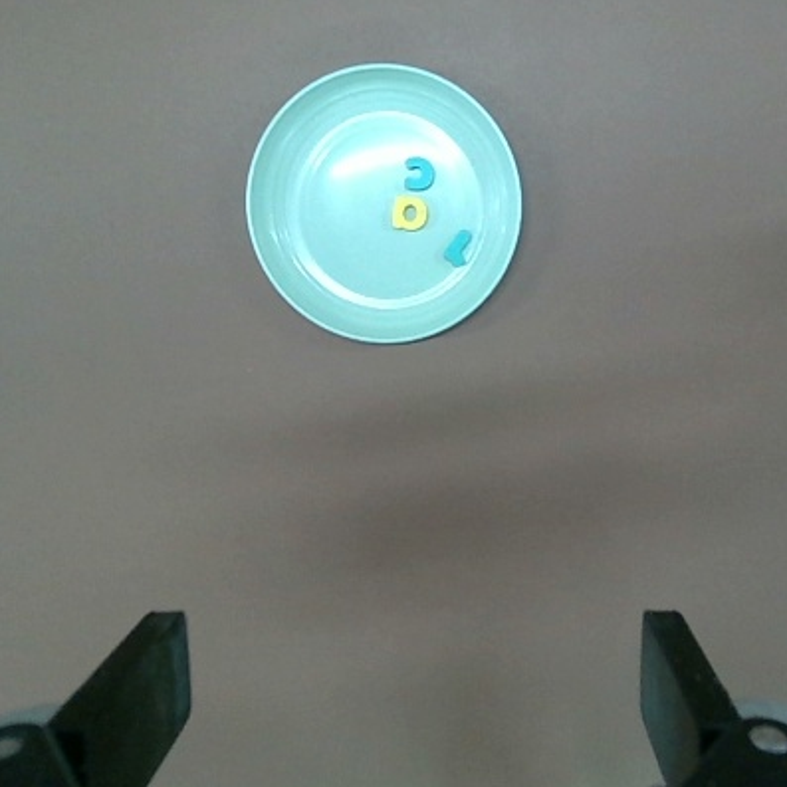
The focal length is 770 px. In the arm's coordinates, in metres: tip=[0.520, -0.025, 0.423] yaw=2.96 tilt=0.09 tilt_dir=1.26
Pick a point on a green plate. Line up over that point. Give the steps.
Green plate: at (324, 268)
Spot straight below the gripper: (458, 322)
Error right in the picture ≈ -0.100 m
Error up in the picture ≈ 0.041 m
Picture right, in the arm's axes = (cos(yaw), sin(yaw)) = (cos(2.96), sin(2.96)) = (-0.984, 0.181)
Picture up, in the arm's axes = (-sin(yaw), cos(yaw)) = (-0.181, -0.984)
Move = error right × picture right + error up × picture up = -0.100 × (-0.984, 0.181) + 0.041 × (-0.181, -0.984) = (0.091, -0.058) m
New position = tip + move = (0.520, -0.025) + (0.091, -0.058) = (0.611, -0.083) m
Distance to move = √(0.091² + (-0.058)²) = 0.108 m
Lined up already (within 0.02 m)? 0.108 ≥ 0.02, so no
